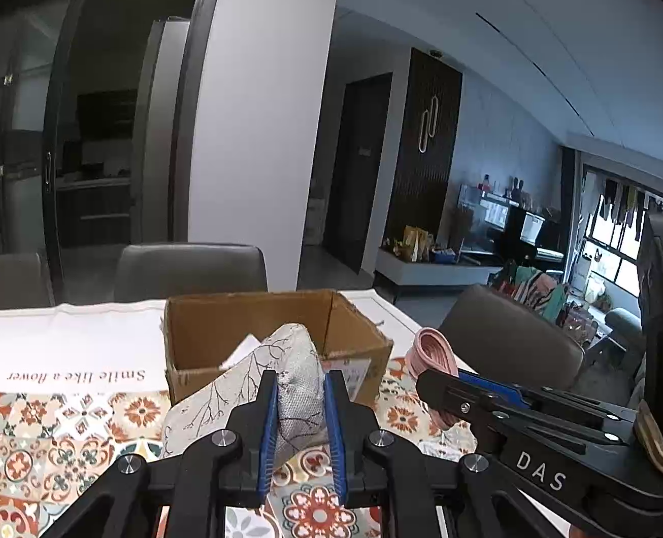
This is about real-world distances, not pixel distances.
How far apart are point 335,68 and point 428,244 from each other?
2417mm

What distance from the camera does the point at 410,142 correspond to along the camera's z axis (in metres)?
2.544

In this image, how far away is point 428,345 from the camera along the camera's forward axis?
0.171m

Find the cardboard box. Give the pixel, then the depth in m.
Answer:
[237,319], 0.386 m

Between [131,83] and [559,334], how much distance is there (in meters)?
3.754

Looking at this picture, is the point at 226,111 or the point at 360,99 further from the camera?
the point at 360,99

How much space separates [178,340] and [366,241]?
277.7 cm

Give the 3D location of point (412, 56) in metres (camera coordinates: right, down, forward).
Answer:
(0.764, -1.908, 2.243)

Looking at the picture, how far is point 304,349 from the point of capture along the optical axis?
0.132 m

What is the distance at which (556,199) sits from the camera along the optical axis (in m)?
3.798

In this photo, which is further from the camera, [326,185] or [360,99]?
[326,185]

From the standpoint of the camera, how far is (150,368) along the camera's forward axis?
1.353ft

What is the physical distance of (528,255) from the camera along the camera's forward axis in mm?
3245

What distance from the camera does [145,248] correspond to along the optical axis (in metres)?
0.634

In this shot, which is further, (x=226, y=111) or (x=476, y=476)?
(x=226, y=111)

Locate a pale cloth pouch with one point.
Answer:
[255,387]

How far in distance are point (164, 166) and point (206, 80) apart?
0.457 m

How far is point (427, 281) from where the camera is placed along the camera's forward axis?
264.4 cm

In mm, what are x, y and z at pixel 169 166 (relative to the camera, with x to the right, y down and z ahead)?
(-739, -500, 1267)
